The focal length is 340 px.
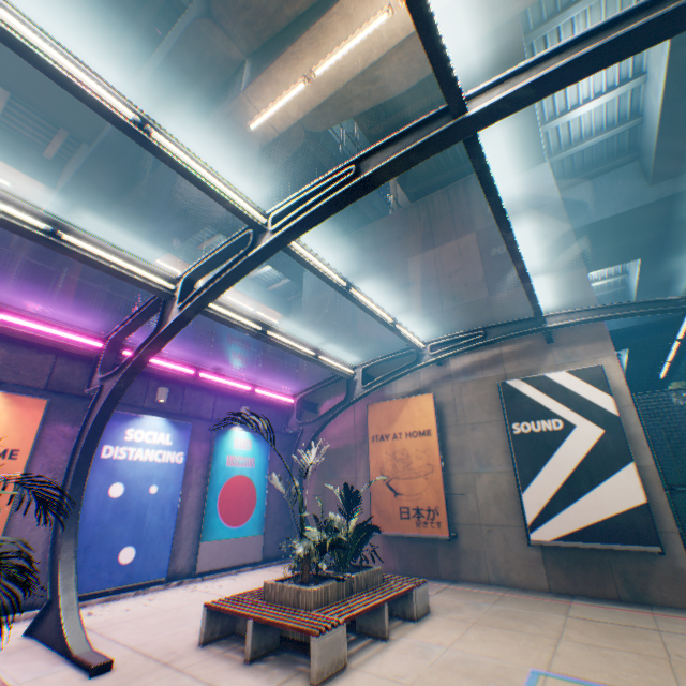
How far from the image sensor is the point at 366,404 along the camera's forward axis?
1418 cm

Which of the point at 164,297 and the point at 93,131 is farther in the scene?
the point at 93,131

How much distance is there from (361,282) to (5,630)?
1505cm

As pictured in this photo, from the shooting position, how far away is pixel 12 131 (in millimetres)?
13297

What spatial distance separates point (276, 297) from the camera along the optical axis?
23.8m

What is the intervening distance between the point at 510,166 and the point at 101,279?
21.1 m

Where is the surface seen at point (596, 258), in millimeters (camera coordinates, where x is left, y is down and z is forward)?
(-11906, -3952, 16109)

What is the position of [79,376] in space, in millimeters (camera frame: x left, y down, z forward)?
(7055, 905, 9195)

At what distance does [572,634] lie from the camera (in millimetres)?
6289

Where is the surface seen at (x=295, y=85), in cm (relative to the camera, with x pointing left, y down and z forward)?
(127, -688, 916)

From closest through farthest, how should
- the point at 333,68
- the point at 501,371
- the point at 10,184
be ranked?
1. the point at 333,68
2. the point at 501,371
3. the point at 10,184

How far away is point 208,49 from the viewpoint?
31.6ft

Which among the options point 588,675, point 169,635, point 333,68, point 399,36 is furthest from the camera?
point 333,68

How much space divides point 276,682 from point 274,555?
9.03 metres

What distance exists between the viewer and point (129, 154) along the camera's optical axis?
1170cm

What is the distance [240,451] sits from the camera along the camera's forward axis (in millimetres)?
12664

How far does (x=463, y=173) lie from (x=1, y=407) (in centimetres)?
1773

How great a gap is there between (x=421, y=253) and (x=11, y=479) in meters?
14.4

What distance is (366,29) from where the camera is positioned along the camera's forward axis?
8070mm

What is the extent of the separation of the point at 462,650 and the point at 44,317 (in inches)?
463

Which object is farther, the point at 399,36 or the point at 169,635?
the point at 399,36

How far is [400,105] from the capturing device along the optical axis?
1267 cm

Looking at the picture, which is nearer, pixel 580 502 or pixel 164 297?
pixel 164 297
